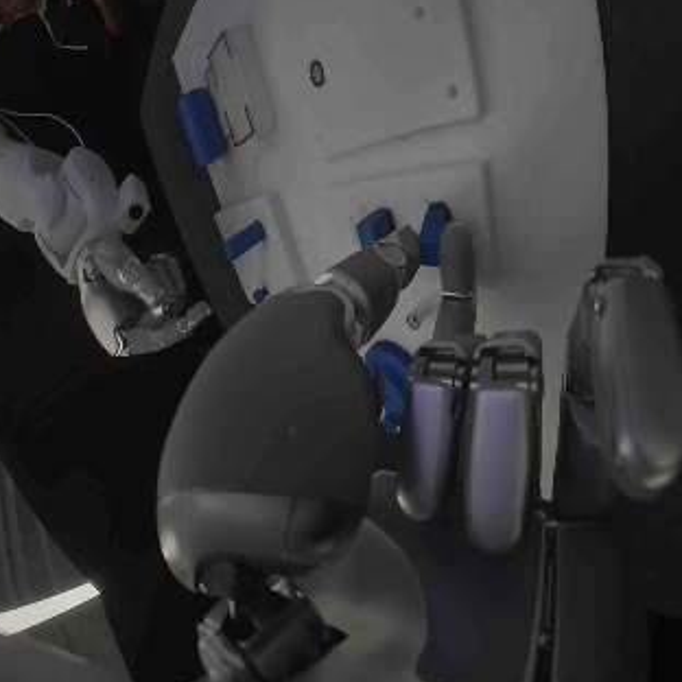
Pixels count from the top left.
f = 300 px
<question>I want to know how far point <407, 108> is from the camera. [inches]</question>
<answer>Roughly 4.6 in.</answer>
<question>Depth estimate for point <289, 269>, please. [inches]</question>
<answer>Roughly 10.6 in.</answer>
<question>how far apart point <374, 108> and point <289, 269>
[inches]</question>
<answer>Roughly 6.3 in.</answer>
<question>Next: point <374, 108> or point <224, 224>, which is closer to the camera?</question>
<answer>Point <374, 108>.</answer>
